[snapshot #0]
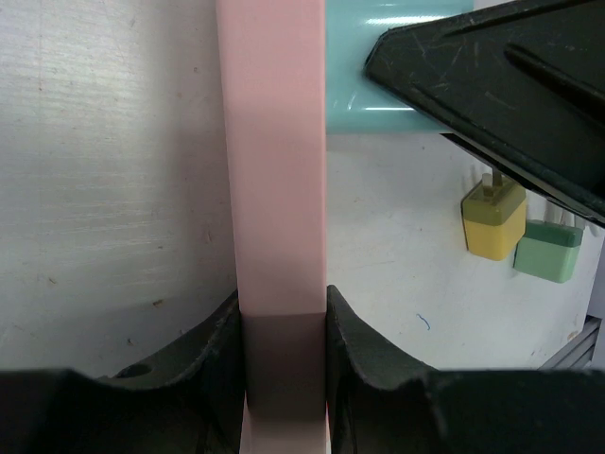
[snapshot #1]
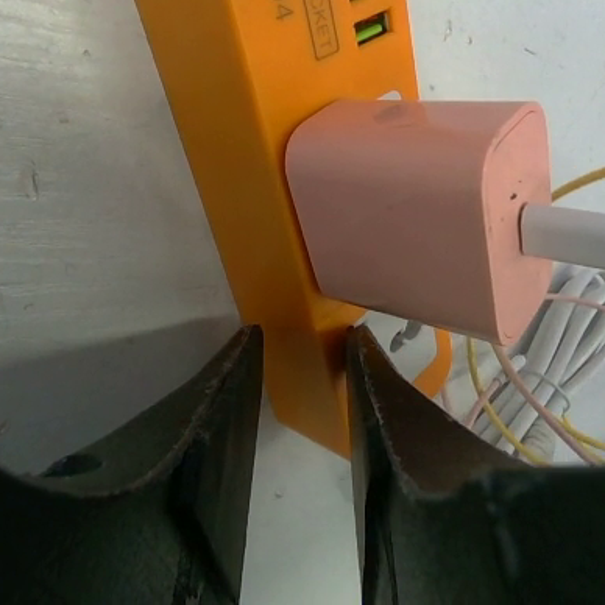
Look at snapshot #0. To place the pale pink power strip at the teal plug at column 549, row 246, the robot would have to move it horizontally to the right in the image.
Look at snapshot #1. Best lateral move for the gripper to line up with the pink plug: right.
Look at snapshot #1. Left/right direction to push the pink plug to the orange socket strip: left.
